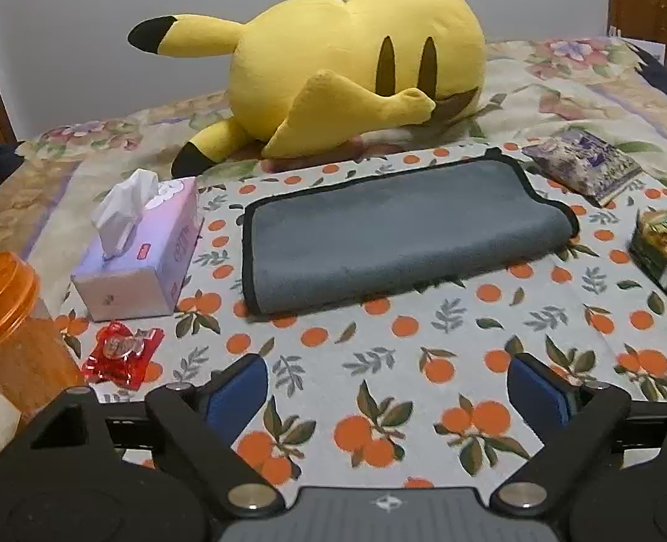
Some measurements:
the spot at pixel (590, 363) range from camera:
11.4 inches
the spot at pixel (392, 49) range from camera:
22.7 inches
the spot at pixel (598, 178) range from camera:
17.3 inches
the spot at pixel (636, 247) range from camera:
13.8 inches
the spot at pixel (541, 169) range from camera:
19.9 inches
